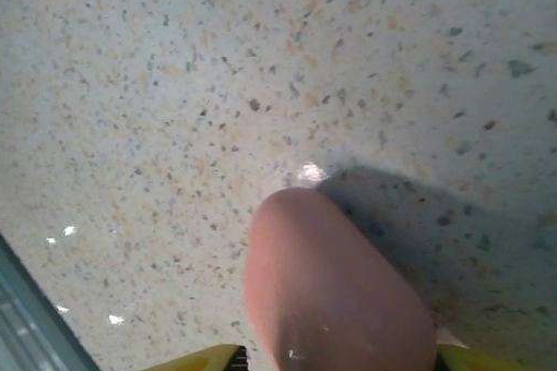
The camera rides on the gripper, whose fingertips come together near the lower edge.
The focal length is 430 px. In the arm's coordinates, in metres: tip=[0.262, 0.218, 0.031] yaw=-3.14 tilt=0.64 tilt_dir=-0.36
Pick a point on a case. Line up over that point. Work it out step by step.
Case: pixel (332, 312)
Spot straight below the gripper: (334, 366)
Error right in the picture ≈ 0.006 m
Error up in the picture ≈ 0.019 m
Picture right, in the arm's axes = (cos(yaw), sin(yaw)) = (cos(-3.14), sin(-3.14)) = (-1.000, -0.002)
Picture up, in the arm's axes = (-sin(yaw), cos(yaw)) = (0.002, -1.000)
Move = error right × picture right + error up × picture up = 0.006 × (-1.000, -0.002) + 0.019 × (0.002, -1.000) = (-0.006, -0.019) m
Target = tip + move = (0.262, 0.218) + (-0.006, -0.019) = (0.256, 0.199) m
Distance to move = √((-0.006)² + (-0.019)²) = 0.01992 m
Already lined up (within 0.02 m)? 0.01992 < 0.02, so yes
